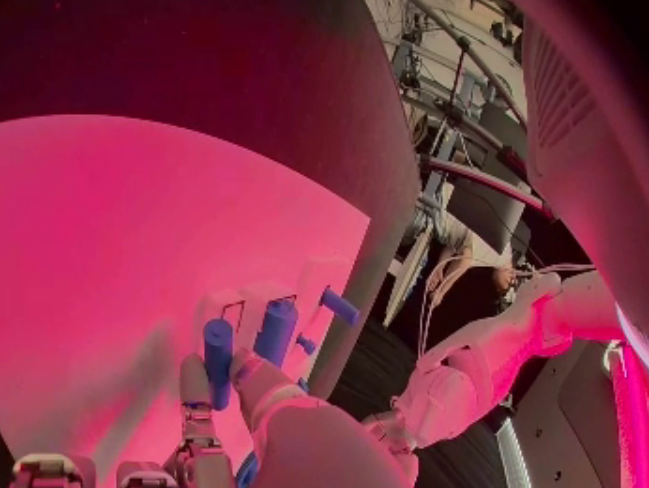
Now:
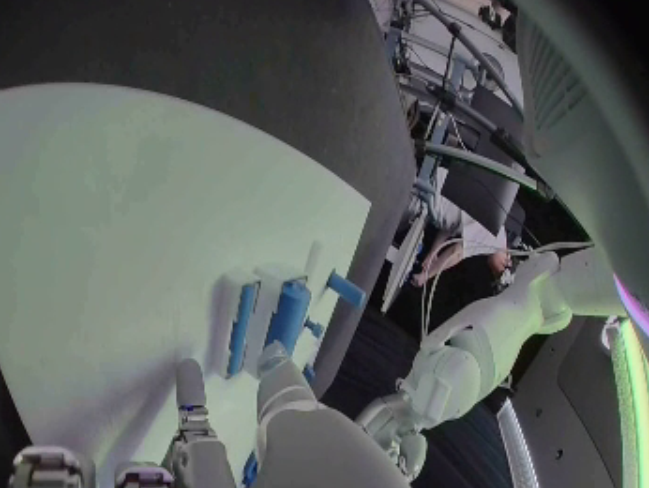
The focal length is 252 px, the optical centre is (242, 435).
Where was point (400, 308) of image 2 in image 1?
[402, 323]
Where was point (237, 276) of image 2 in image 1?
[220, 296]
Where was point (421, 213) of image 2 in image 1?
[426, 227]
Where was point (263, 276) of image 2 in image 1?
[247, 296]
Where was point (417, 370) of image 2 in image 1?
[412, 389]
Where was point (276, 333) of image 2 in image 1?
[262, 351]
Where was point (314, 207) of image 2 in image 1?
[306, 224]
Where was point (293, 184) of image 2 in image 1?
[283, 202]
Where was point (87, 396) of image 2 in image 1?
[69, 410]
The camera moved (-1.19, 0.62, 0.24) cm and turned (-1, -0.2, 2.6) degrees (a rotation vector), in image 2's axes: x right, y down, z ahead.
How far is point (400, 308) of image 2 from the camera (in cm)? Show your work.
In image 1: (402, 323)
Lens distortion: too large to triangulate
Depth ≈ 177.6 cm
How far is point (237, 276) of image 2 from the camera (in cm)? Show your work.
In image 1: (220, 296)
Lens distortion: too large to triangulate
Depth ≈ 13.3 cm
